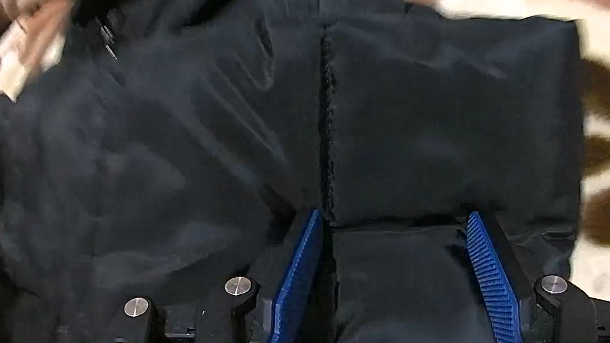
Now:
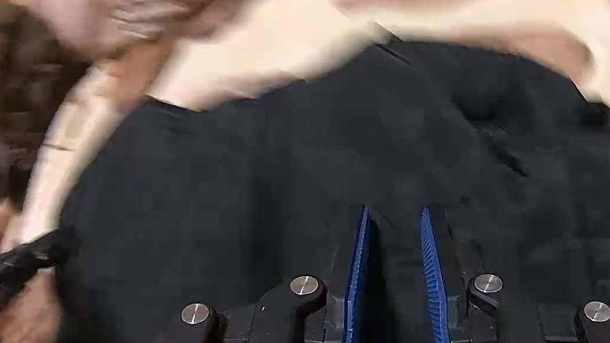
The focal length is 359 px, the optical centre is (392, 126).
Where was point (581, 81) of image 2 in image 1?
[439, 0]
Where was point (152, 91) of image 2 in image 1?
[54, 41]
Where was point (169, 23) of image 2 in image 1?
out of view
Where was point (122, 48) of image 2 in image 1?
[38, 3]
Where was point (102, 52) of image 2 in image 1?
[21, 8]
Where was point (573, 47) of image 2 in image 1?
out of view
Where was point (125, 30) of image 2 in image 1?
out of view
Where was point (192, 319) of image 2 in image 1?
on the gripper
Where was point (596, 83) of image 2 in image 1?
[457, 2]
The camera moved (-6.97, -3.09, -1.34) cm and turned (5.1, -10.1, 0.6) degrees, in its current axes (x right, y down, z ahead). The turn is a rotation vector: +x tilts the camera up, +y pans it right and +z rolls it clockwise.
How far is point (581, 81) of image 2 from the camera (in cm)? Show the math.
In image 1: (439, 0)
Lens distortion: too large to triangulate
Depth by eye ≈ 23.9 cm
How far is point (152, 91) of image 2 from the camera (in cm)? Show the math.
In image 1: (54, 41)
Lens distortion: too large to triangulate
Depth by eye ≈ 40.4 cm
